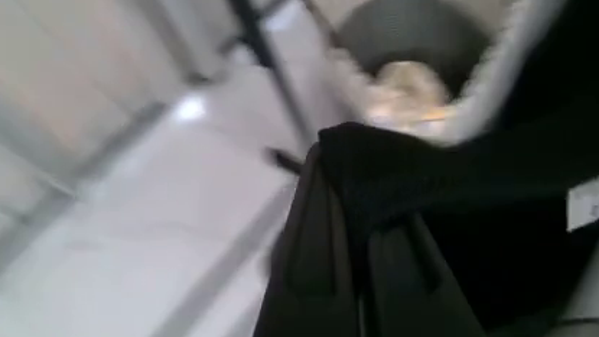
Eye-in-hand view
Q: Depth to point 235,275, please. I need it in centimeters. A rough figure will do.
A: Looks like 110 cm.
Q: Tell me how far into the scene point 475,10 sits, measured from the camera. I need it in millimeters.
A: Roughly 895 mm.
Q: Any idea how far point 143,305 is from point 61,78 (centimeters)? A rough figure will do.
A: About 64 cm.
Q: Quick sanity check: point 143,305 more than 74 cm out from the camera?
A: yes
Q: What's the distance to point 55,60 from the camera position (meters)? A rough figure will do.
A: Point 55,60 sits about 1.23 m away.
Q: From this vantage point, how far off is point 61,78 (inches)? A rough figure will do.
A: Around 50 in.
